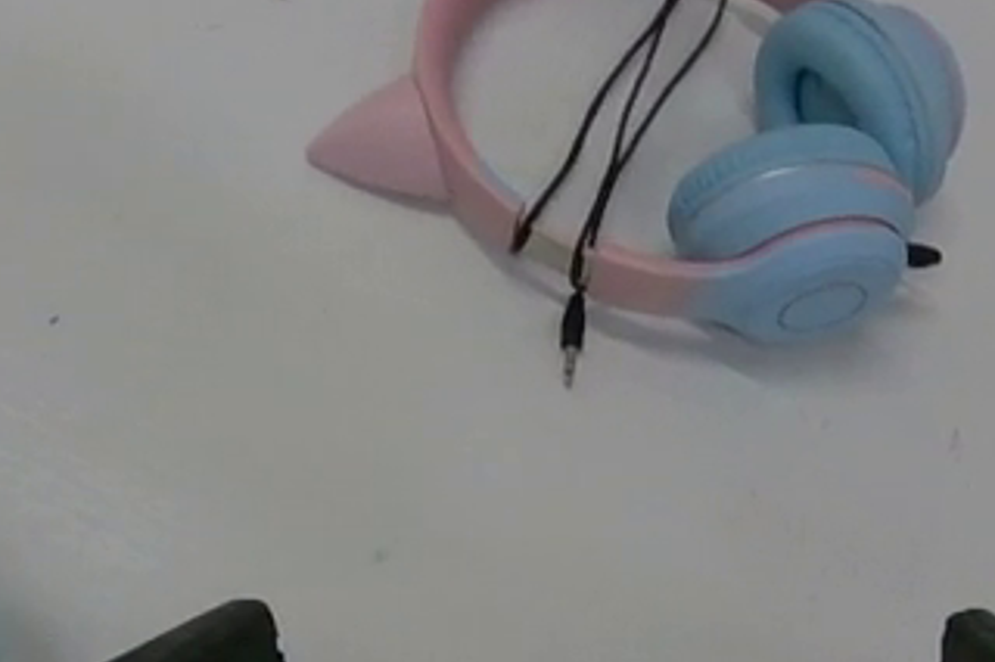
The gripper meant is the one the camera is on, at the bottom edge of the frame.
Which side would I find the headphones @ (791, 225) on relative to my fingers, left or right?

right

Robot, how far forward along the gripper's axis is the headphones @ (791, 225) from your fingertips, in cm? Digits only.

24.7

